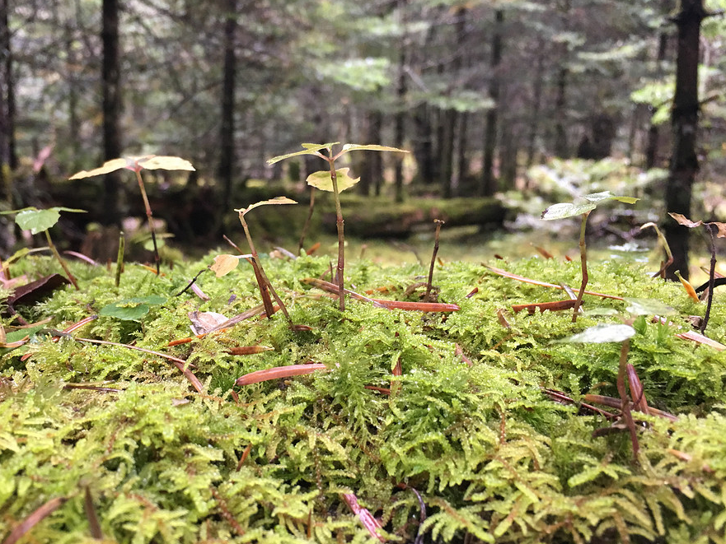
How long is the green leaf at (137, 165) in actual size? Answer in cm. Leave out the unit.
3.8

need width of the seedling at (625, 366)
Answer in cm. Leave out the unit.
2.4

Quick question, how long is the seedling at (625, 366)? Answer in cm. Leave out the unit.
3.4

